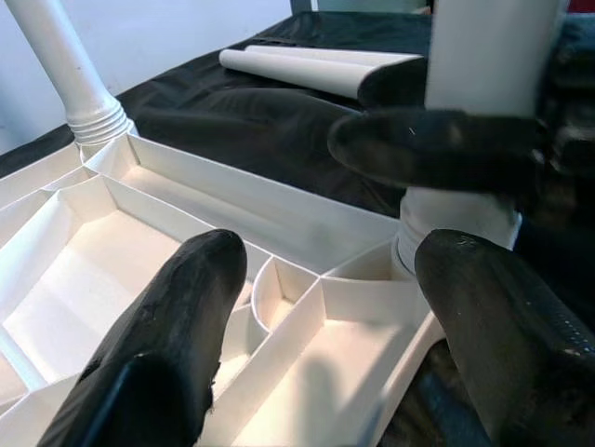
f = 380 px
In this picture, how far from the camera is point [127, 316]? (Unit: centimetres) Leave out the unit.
6.5

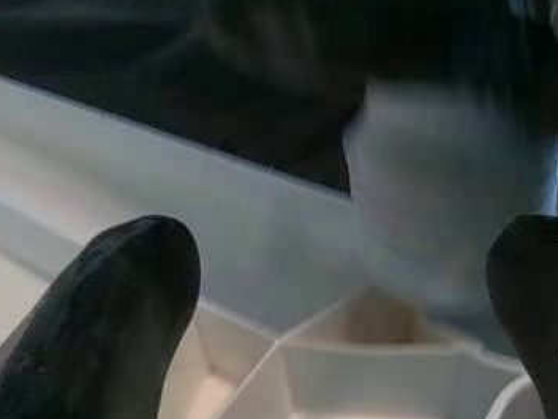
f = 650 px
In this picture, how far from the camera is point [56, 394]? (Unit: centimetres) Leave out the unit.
6.1

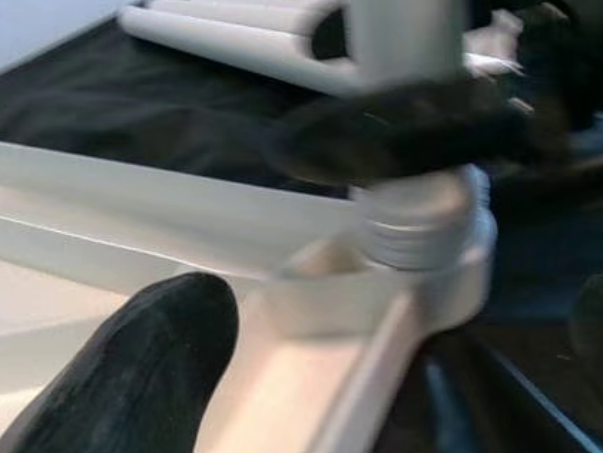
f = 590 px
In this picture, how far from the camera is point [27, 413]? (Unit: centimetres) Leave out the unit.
6.4

